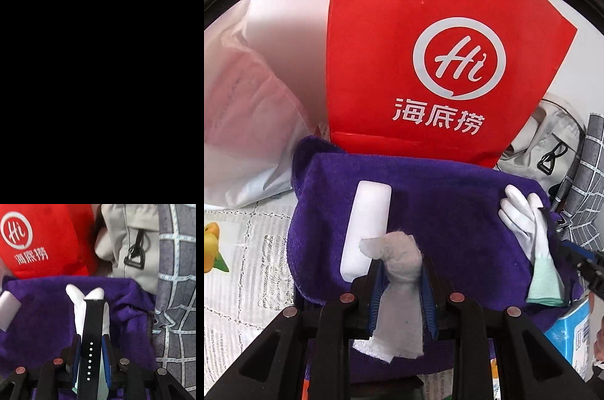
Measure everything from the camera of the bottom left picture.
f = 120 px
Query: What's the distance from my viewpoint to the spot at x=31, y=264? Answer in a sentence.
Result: The camera is separated from the spot at x=31, y=264 by 9.1 in.
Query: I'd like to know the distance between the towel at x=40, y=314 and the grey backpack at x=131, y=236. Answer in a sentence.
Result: Measured in 3D, the distance from the towel at x=40, y=314 to the grey backpack at x=131, y=236 is 8.5 in.
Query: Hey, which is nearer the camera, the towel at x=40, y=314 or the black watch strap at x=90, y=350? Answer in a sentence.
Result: Of the towel at x=40, y=314 and the black watch strap at x=90, y=350, the lower depth value goes to the black watch strap.
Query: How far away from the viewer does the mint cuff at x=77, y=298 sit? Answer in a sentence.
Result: The picture puts the mint cuff at x=77, y=298 at a depth of 7.0 in.
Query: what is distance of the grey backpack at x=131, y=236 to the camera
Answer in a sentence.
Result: Relative to the camera, the grey backpack at x=131, y=236 sits at a depth of 6.4 in.
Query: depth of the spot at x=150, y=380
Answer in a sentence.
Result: Relative to the camera, the spot at x=150, y=380 sits at a depth of 2.4 in.
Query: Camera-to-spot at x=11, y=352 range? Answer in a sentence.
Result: The depth of the spot at x=11, y=352 is 7.3 in.
